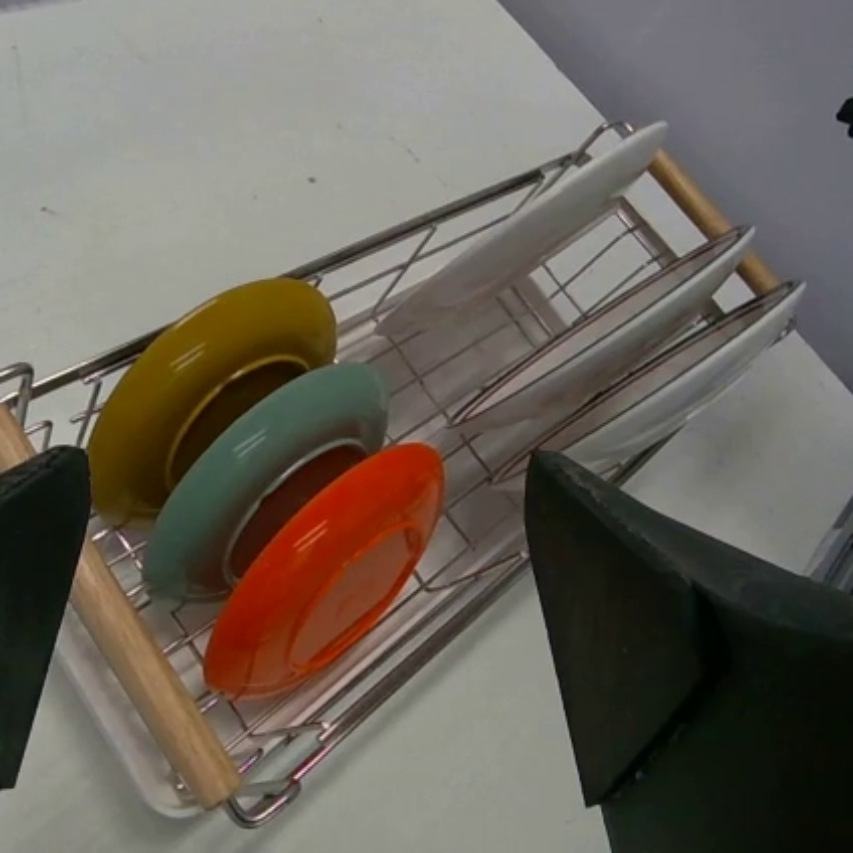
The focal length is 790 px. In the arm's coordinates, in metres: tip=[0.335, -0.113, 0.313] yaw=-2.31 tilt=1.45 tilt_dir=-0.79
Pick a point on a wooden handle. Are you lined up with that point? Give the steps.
Wooden handle: at (151, 683)
Spot straight below the gripper: (87, 709)
Gap right in the image ~ 0.000 m
Gap up in the image ~ -0.018 m (as if seen from straight overhead; perspective puts the point's pixel above the landing spot)
Image right, in the arm's axes = (cos(yaw), sin(yaw)) = (cos(-2.31), sin(-2.31)) = (-0.674, -0.739)
Image up, in the arm's axes = (-sin(yaw), cos(yaw)) = (0.739, -0.674)
Move = gap right * image right + gap up * image up = 0.000 * (-0.674, -0.739) + (-0.018) * (0.739, -0.674) = (-0.013, 0.012) m
Goal = tip + move = (0.335, -0.113) + (-0.013, 0.012) = (0.322, -0.101) m
Length of the move = sqrt((-0.013)**2 + 0.012**2) = 0.018 m
Lined up (within 0.02 m)? 0.018 < 0.02, so yes
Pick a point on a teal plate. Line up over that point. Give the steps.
Teal plate: at (320, 421)
Spot straight below the gripper: (87, 709)
Gap right in the image ~ 0.062 m
Gap up in the image ~ 0.098 m
Image right, in the arm's axes = (cos(yaw), sin(yaw)) = (cos(-2.31), sin(-2.31)) = (-0.674, -0.739)
Image up, in the arm's axes = (-sin(yaw), cos(yaw)) = (0.739, -0.674)
Move = gap right * image right + gap up * image up = 0.062 * (-0.674, -0.739) + 0.098 * (0.739, -0.674) = (0.031, -0.112) m
Goal = tip + move = (0.335, -0.113) + (0.031, -0.112) = (0.366, -0.225) m
Length of the move = sqrt(0.031**2 + (-0.112)**2) = 0.116 m
Lined up before moving (within 0.02 m)? 0.116 >= 0.02, so no
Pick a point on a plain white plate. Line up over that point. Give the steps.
Plain white plate: at (518, 244)
Spot straight below the gripper: (87, 709)
Gap right in the image ~ 0.150 m
Gap up in the image ~ 0.198 m
Image right, in the arm's axes = (cos(yaw), sin(yaw)) = (cos(-2.31), sin(-2.31)) = (-0.674, -0.739)
Image up, in the arm's axes = (-sin(yaw), cos(yaw)) = (0.739, -0.674)
Move = gap right * image right + gap up * image up = 0.150 * (-0.674, -0.739) + 0.198 * (0.739, -0.674) = (0.045, -0.244) m
Goal = tip + move = (0.335, -0.113) + (0.045, -0.244) = (0.380, -0.357) m
Length of the move = sqrt(0.045**2 + (-0.244)**2) = 0.248 m
Lined up before moving (within 0.02 m)? 0.248 >= 0.02, so no
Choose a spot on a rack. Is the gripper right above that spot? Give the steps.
Rack: at (200, 751)
Spot straight below the gripper: (87, 709)
Gap right in the image ~ 0.016 m
Gap up in the image ~ -0.035 m
Image right, in the arm's axes = (cos(yaw), sin(yaw)) = (cos(-2.31), sin(-2.31)) = (-0.674, -0.739)
Image up, in the arm's axes = (-sin(yaw), cos(yaw)) = (0.739, -0.674)
Move = gap right * image right + gap up * image up = 0.016 * (-0.674, -0.739) + (-0.035) * (0.739, -0.674) = (-0.037, 0.012) m
Goal = tip + move = (0.335, -0.113) + (-0.037, 0.012) = (0.298, -0.101) m
Length of the move = sqrt((-0.037)**2 + 0.012**2) = 0.039 m
Lined up (within 0.02 m)? 0.039 >= 0.02, so no
